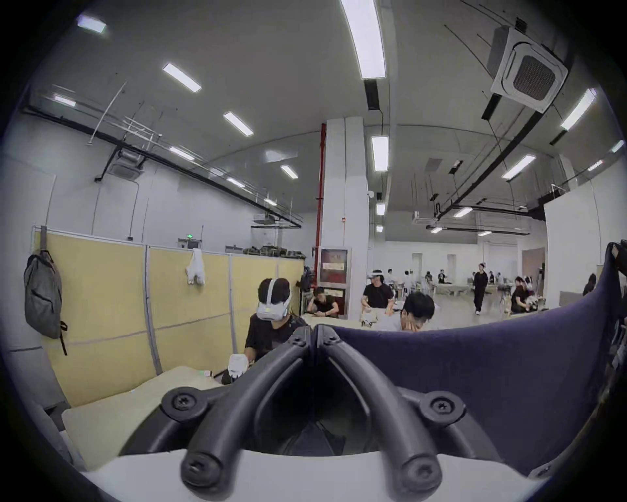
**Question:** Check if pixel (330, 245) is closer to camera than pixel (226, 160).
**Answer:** Yes

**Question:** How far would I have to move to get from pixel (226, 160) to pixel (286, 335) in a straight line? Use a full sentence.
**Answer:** Going straight from pixel (226, 160) to pixel (286, 335) covers 7.38 m.

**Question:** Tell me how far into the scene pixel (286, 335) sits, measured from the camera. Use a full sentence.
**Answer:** From where the picture was taken, pixel (286, 335) is about 1.12 m away.

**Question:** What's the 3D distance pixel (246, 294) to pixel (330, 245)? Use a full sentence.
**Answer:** Between pixel (246, 294) and pixel (330, 245), the distance is 2.38 m.

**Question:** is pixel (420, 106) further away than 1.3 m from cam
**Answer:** Yes

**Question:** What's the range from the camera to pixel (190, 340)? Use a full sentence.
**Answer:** Pixel (190, 340) sits 1.36 m from the camera.

